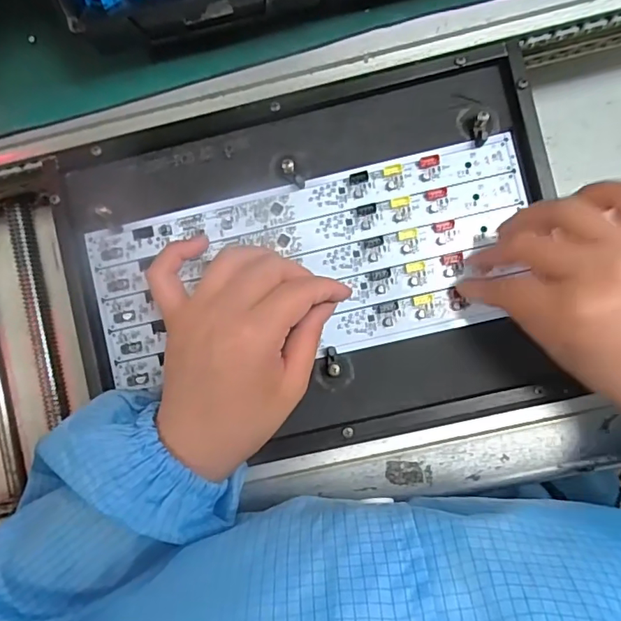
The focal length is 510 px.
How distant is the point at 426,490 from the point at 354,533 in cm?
11.5

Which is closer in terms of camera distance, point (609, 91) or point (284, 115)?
point (284, 115)

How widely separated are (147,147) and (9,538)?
26.0 cm

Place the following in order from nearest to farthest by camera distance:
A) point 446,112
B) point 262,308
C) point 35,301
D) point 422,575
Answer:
point 422,575 < point 262,308 < point 446,112 < point 35,301

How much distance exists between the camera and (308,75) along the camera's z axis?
0.35 meters

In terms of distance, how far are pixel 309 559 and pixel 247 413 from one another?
0.277ft

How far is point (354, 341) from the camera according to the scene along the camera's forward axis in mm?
346

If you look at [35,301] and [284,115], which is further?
[35,301]

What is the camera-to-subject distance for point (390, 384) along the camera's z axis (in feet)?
1.13

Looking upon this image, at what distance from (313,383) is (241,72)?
0.22m

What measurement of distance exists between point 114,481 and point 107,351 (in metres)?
0.11

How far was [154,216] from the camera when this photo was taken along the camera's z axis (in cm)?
35.9

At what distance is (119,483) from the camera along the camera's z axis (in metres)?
0.27

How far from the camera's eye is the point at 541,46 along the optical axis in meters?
0.36

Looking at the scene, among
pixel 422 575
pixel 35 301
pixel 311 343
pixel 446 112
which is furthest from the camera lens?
pixel 35 301

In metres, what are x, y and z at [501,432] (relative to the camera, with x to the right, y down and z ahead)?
(0.124, 0.079, 0.332)

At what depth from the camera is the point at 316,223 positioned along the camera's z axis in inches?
13.82

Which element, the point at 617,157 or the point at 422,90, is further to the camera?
the point at 617,157

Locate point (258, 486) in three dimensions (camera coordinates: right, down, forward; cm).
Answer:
(-3.4, 11.5, 33.4)

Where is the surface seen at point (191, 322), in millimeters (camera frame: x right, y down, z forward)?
(-66, 7, 284)

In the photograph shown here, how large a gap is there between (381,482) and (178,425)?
137 millimetres

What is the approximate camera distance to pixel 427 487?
0.33m

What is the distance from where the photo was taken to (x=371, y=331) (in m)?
0.35
